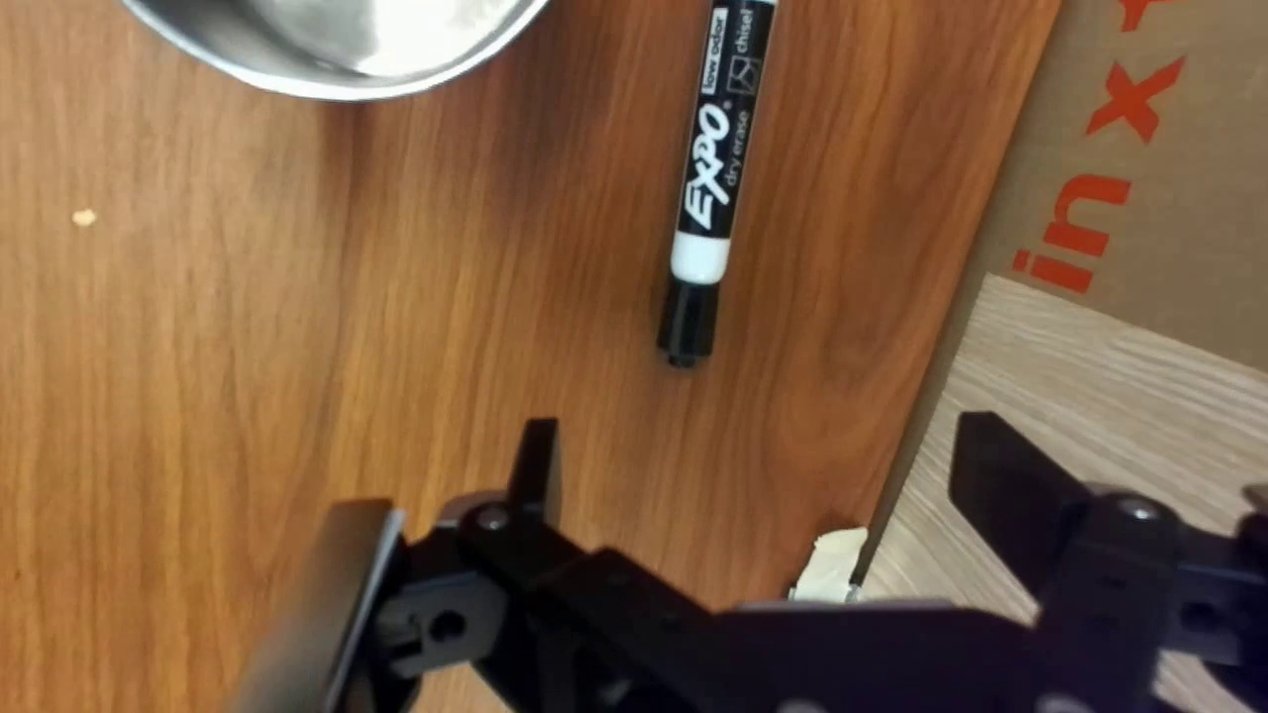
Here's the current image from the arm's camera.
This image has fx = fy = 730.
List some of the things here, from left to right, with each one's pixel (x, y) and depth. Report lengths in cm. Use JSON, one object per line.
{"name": "silver metal bowl", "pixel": [325, 50], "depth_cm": 18.6}
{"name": "black dry erase marker", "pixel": [739, 31], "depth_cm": 18.8}
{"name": "white torn paper piece", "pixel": [834, 558], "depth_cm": 27.0}
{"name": "brown cardboard box", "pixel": [1131, 187], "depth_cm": 19.1}
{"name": "light wood board", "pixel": [1182, 426], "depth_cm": 17.1}

